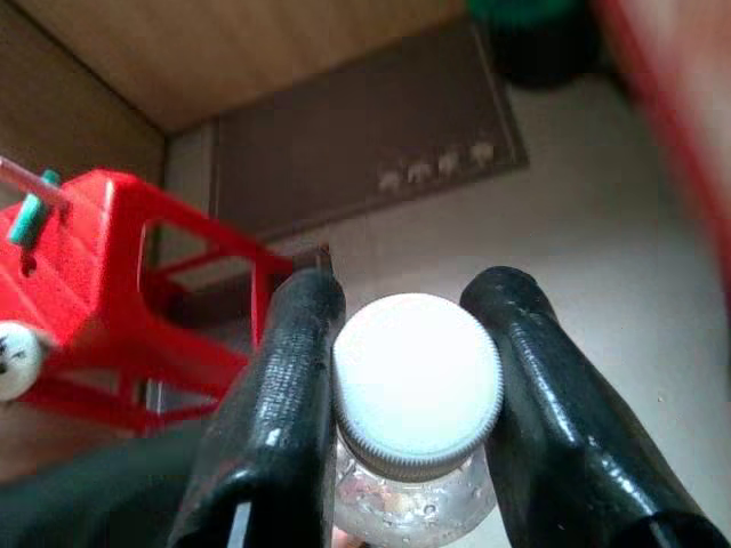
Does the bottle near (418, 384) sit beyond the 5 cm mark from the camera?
Yes.

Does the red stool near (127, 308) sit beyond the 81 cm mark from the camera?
No.

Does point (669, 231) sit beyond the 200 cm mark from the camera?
No.

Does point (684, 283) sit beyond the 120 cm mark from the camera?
No.

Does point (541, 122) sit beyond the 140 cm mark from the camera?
No.

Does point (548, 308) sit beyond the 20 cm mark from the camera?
No.

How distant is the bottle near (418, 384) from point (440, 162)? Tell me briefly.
roughly 96.1 cm

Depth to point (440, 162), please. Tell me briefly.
Close to 98.9 cm.

